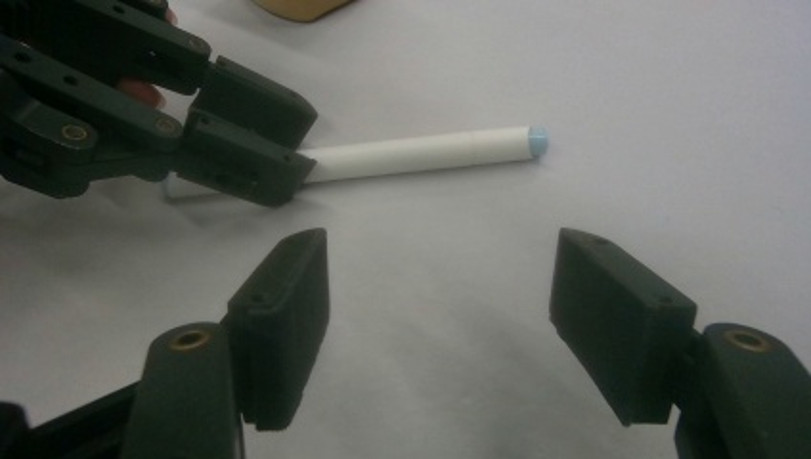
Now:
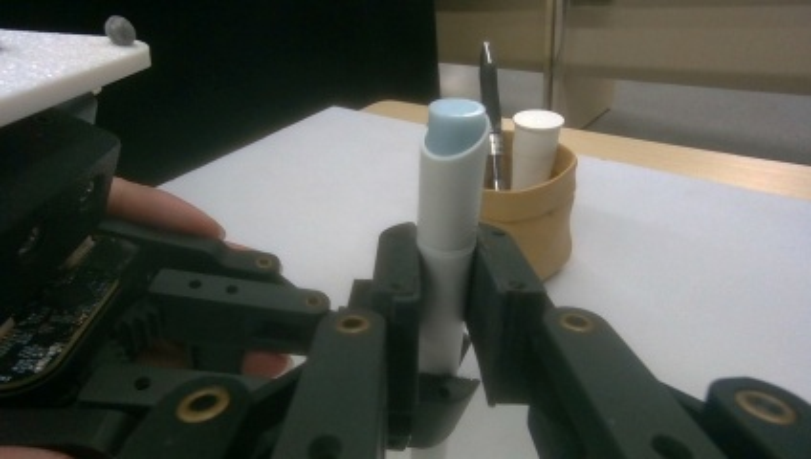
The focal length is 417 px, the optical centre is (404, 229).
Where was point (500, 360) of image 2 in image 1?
on the gripper
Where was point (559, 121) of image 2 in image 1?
out of view
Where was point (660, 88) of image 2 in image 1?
out of view
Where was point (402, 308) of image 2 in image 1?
on the gripper
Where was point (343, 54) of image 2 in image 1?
out of view
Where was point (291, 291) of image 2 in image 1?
moved
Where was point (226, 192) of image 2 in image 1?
out of view
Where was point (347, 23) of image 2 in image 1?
out of view
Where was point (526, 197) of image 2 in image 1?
out of view
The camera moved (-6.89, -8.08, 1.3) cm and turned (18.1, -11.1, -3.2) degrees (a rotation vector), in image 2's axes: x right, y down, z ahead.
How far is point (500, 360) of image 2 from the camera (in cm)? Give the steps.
In image 1: it moves with the camera, so can't triangulate
Depth ≈ 7.5 cm
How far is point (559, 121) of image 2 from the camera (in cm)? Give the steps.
In image 1: out of view, so can't triangulate
Depth ≈ 22.1 cm
